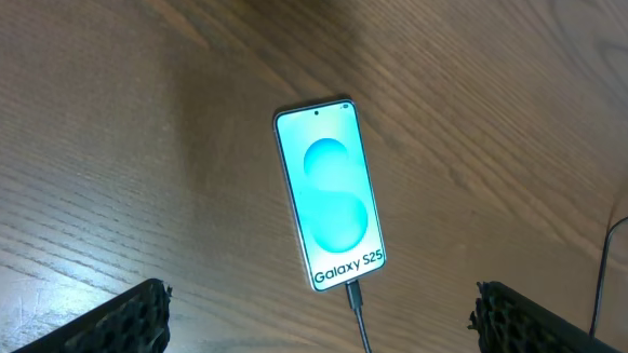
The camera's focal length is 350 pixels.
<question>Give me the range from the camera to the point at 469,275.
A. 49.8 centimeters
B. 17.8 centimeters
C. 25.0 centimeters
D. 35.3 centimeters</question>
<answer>D.</answer>
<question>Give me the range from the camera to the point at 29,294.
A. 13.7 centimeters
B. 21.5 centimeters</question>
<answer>B.</answer>
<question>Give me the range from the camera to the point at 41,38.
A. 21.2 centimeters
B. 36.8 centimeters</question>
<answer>A.</answer>
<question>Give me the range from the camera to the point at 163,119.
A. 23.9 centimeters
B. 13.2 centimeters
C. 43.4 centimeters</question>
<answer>A.</answer>
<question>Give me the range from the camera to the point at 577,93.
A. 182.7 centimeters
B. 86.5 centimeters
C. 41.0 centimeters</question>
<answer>C.</answer>
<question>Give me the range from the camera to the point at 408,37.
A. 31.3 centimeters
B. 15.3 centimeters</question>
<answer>A.</answer>
